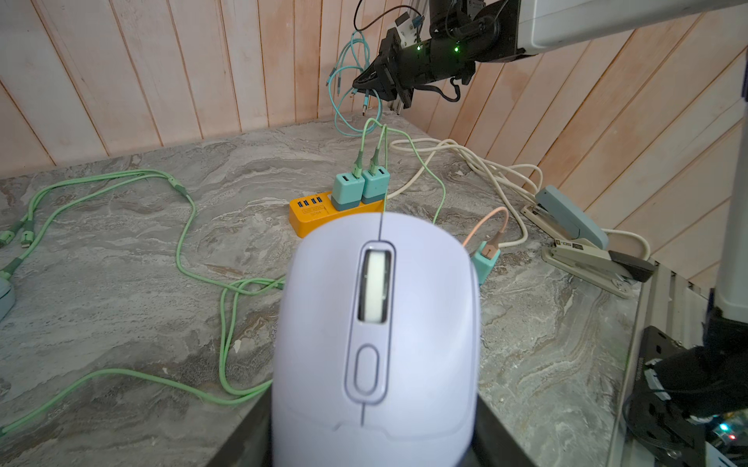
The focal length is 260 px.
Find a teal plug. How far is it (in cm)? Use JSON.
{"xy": [349, 185], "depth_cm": 35.6}
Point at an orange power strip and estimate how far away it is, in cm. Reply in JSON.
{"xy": [313, 211], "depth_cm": 37.4}
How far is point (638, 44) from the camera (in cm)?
44.5
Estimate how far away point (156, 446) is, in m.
0.21
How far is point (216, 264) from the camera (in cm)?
32.4
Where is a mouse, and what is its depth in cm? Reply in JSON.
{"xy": [378, 355], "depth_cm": 5.9}
